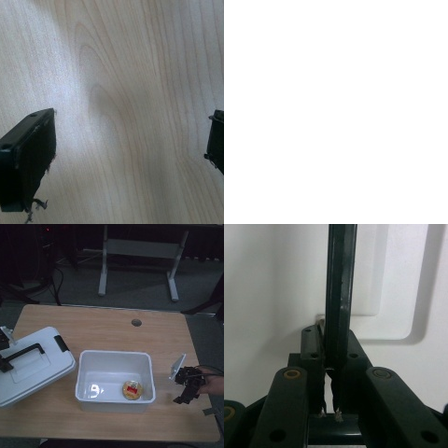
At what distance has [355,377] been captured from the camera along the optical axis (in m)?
0.082

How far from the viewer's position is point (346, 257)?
0.254 feet

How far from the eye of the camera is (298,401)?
0.200ft

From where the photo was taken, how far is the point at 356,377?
0.082m

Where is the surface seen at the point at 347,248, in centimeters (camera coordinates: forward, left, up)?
(7.7, -0.4, 3.3)

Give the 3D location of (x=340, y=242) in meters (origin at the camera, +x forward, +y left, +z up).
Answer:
(0.076, -0.001, 0.035)

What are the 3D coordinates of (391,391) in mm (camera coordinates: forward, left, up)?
(70, -18, -18)

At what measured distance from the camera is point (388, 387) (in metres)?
0.072

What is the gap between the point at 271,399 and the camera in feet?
0.200

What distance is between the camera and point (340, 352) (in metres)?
0.086

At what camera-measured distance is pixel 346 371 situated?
8.0 centimetres

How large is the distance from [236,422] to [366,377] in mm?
47

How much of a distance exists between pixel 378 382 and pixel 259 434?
0.043 meters

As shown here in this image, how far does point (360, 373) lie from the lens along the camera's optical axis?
8.2 cm
